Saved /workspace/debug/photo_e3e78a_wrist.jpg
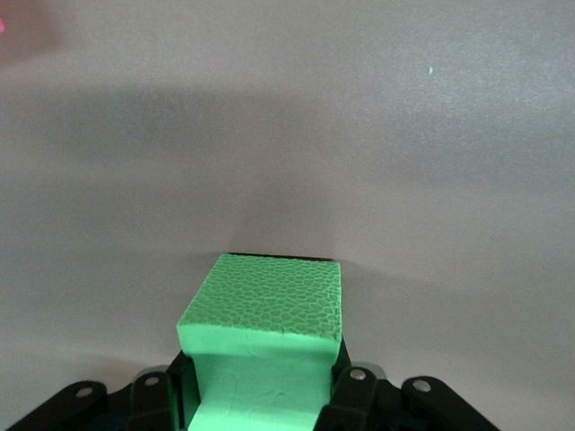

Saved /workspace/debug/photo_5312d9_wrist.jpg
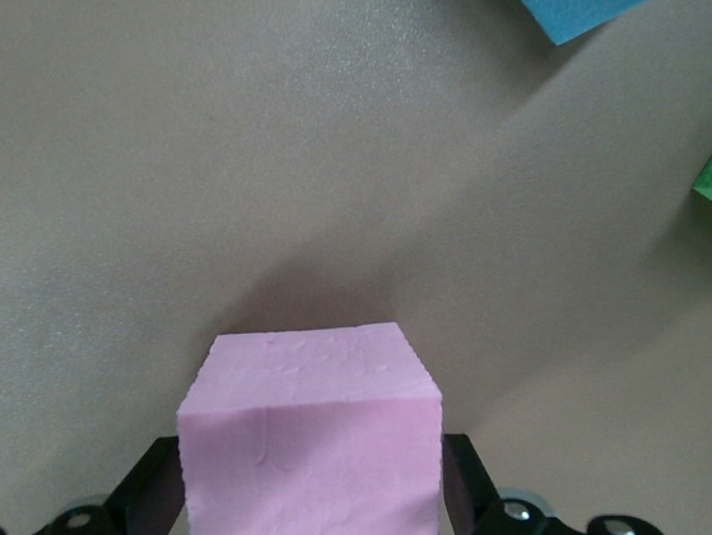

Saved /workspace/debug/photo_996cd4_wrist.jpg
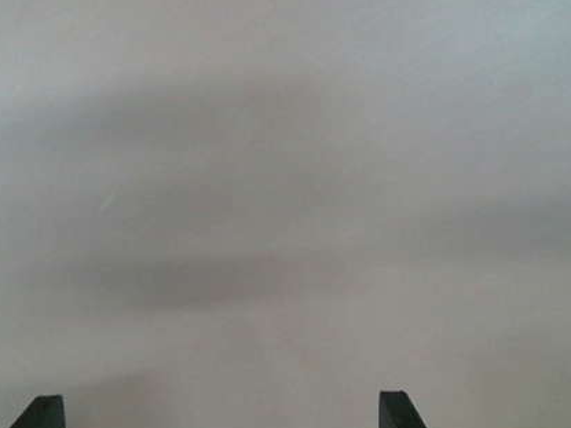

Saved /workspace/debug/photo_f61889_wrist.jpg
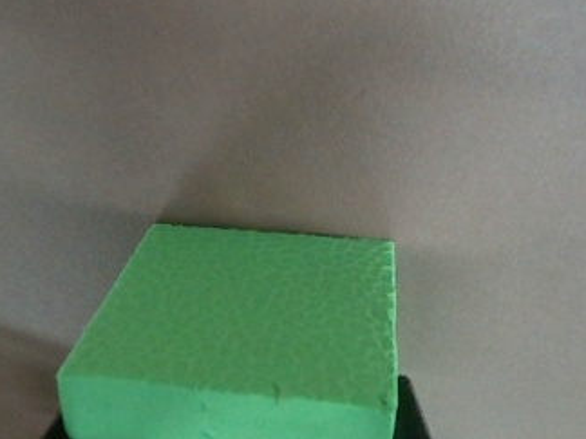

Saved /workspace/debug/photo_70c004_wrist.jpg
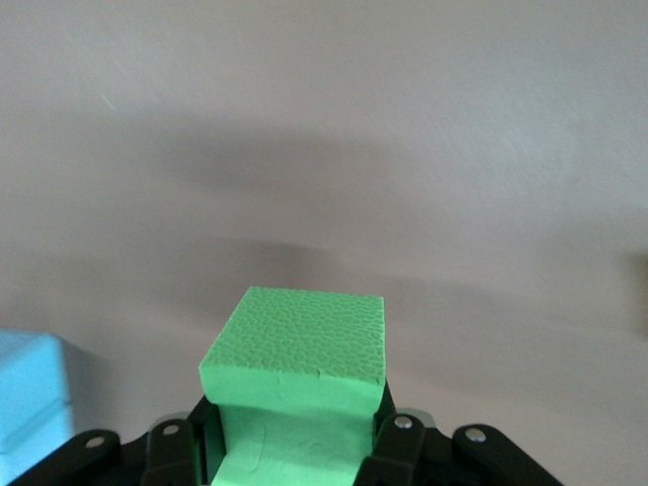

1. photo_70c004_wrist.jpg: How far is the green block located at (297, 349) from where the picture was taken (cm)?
The camera is separated from the green block located at (297, 349) by 12.8 cm.
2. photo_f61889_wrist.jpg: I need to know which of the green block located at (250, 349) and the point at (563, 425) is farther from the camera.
When the green block located at (250, 349) and the point at (563, 425) are compared by camera distance, the farther is the point at (563, 425).
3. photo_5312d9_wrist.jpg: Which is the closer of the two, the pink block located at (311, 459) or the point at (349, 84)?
Of the pink block located at (311, 459) and the point at (349, 84), the lower depth value goes to the pink block located at (311, 459).
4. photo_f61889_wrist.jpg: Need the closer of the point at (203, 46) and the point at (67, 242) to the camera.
Checking the point at (203, 46) against the point at (67, 242), the one with less depth is the point at (203, 46).
